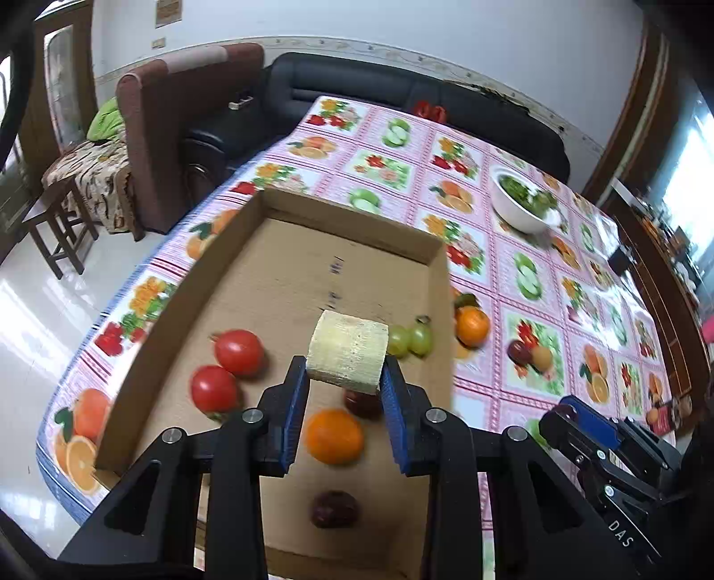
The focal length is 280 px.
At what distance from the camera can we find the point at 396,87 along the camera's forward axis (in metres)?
1.11

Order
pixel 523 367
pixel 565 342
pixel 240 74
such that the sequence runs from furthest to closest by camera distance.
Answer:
pixel 240 74 → pixel 565 342 → pixel 523 367

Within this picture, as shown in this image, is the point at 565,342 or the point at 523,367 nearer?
the point at 523,367

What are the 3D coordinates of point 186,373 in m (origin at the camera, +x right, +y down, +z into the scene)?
(-0.117, 0.060, 0.176)

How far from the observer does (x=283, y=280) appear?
0.799 ft

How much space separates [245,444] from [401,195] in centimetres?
37.3

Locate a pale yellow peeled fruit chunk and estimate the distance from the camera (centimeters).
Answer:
[348, 355], 10.8 centimeters

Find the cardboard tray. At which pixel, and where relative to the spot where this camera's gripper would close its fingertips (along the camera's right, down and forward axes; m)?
[357,223], offset (0.015, -0.106, 0.146)

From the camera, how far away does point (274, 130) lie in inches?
49.61

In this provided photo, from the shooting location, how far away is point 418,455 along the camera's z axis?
0.06 meters

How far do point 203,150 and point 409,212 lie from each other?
43.91 inches

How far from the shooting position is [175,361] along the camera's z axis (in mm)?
179

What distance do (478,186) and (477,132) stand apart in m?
1.05

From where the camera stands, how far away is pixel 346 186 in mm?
358

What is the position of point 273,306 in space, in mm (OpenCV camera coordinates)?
(-59, 11, 225)

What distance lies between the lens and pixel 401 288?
263 mm

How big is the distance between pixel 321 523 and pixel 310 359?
10.7 cm

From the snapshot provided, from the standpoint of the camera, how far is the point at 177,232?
265 mm

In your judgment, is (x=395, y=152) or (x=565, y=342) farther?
(x=395, y=152)
